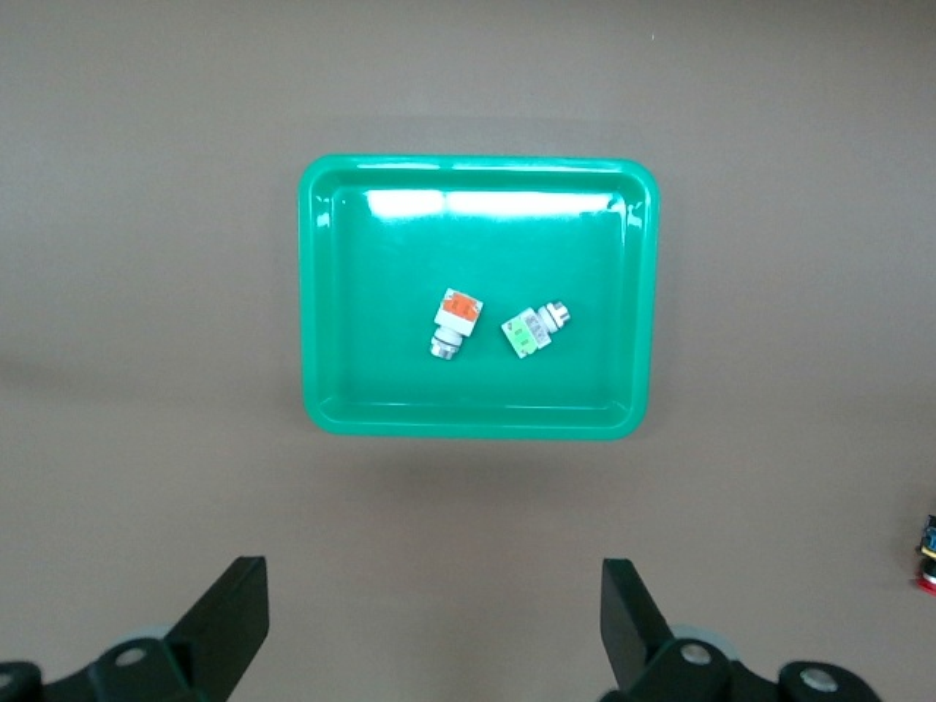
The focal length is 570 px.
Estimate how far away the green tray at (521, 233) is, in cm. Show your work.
Real size ≈ 33.2 cm
Opposite edges: (300, 294), (652, 299)
Size in pixels = √((652 - 300)² + (299 - 294)²) = 352 px
Distance = focal length × real size / size in pixels = 570 × 33.2 / 352 = 53.8 cm
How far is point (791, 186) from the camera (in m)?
0.54
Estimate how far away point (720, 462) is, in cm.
59.0
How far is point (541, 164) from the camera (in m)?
0.51
